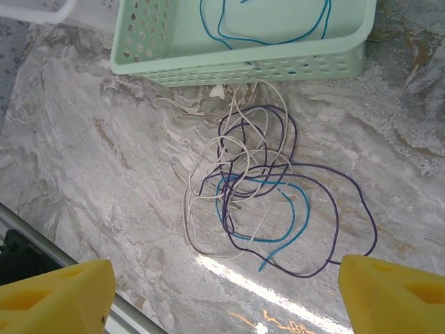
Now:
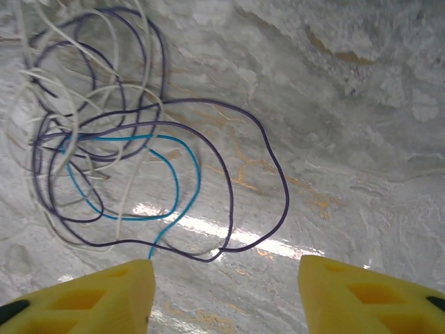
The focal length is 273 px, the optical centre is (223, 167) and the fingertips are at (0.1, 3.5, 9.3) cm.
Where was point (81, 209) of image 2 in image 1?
[213, 228]
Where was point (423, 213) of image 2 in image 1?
out of view
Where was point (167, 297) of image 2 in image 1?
[266, 305]
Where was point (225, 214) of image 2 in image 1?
[324, 246]
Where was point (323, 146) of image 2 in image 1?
[403, 206]
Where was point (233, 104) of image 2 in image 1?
[339, 171]
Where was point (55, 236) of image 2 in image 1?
[189, 245]
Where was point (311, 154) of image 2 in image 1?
[394, 211]
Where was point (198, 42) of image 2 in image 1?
[320, 130]
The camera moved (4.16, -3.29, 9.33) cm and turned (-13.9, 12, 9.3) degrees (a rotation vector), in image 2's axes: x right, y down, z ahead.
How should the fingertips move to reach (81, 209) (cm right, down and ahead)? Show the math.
Same point in image 1: (213, 228)
Lens distortion: small
Without the rotation = (213, 228) rotated by (13.9, -12, -9.3) degrees = (160, 167)
Shift in x = 160 − 81 = 79 px
Pixels from centre = 160 − 223 = -63 px
Depth = (focal length × move right − pixels from centre × move ahead) ÷ shift = (273 × 4.16 − (-63) × 9.33) ÷ 79 = (1135.68 − (-587.79)) ÷ 79 = 1723.47 ÷ 79 = 21.8 cm
Right of the camera ≈ -11.5 cm
Down from the camera ≈ 3.4 cm
From the fingertips = (right, down, depth) − fingertips = (-11.5, 3.4, 21.8) − (0.1, 3.5, 9.3) = (-11.6, -0.1, 12.5) cm
Would the fingertips close on that exact spot? no
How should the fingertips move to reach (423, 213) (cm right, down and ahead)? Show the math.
Same point in image 1: out of view, so can't triangulate
Depth ≈ 14.2 cm
Right of the camera ≈ 10.6 cm
Down from the camera ≈ 2.4 cm
From the fingertips = (right, down, depth) − fingertips = (10.6, 2.4, 14.2) − (0.1, 3.5, 9.3) = (10.5, -1.1, 4.9) cm
Would the fingertips close on that exact spot? no
